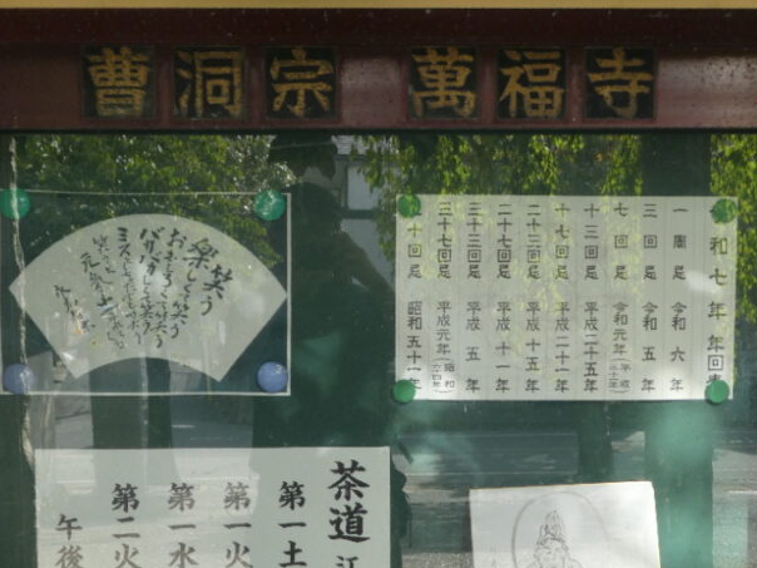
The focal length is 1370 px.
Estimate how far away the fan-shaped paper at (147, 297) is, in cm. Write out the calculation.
Edges: (9, 290), (286, 294)
Physical span ≈ 34.3 cm
Apparent span = √((286 - 9)² + (294 - 290)²) = 277 px
Distance = focal length · physical span / apparent span = 1370 · 34.3 / 277 = 169.6 cm
